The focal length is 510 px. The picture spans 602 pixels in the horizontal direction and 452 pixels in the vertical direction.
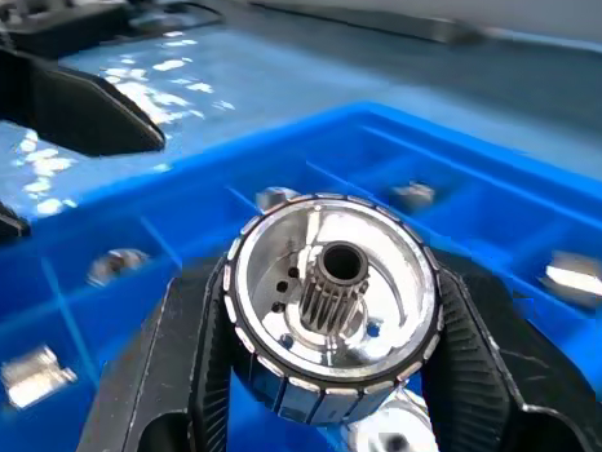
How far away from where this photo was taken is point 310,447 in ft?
0.58

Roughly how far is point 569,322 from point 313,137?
0.19 meters

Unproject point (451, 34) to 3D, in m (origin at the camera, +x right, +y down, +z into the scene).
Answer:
(0.203, -0.260, 0.702)

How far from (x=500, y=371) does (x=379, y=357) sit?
16 millimetres

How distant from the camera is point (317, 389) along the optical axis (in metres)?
0.07

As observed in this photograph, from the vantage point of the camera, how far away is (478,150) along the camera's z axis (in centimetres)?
28.6

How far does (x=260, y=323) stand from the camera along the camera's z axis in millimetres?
76

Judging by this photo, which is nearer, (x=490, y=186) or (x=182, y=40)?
(x=490, y=186)

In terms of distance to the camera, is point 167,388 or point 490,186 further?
point 490,186

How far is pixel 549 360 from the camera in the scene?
0.07 metres

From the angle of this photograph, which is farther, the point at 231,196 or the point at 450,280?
the point at 231,196

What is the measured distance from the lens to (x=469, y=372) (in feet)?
0.24

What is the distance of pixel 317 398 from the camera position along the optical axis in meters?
0.07

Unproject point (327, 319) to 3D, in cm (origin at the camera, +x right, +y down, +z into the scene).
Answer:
(0.4, 1.4, 7.7)

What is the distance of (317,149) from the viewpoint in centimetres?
33.5

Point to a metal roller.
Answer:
(331, 308)

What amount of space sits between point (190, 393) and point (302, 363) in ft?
0.06
